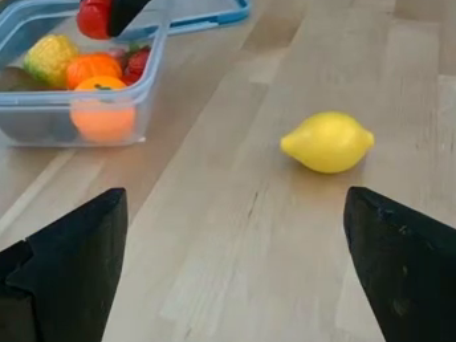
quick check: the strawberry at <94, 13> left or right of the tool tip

Left.

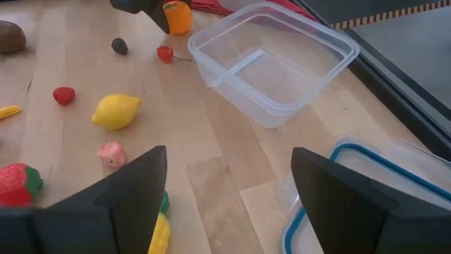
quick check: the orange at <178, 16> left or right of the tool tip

Left.

